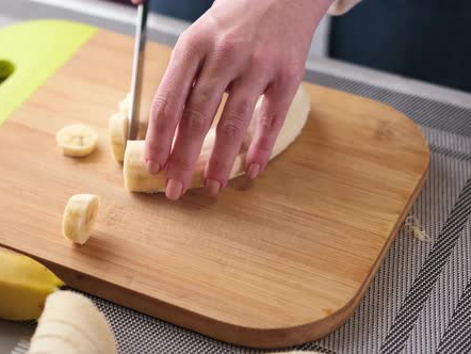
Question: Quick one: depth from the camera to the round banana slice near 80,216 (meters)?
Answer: About 0.716 m from the camera.

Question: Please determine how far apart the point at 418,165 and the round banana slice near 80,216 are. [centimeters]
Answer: About 22.1 cm apart.

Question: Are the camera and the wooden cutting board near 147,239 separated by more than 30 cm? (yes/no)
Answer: Yes.

